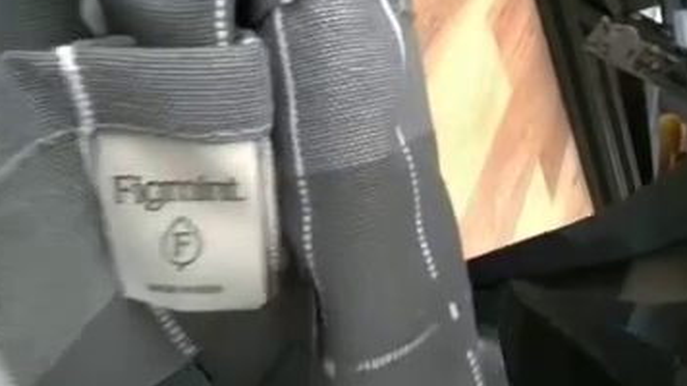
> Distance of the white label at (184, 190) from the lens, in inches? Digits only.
4
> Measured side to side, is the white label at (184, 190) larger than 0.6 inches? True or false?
true
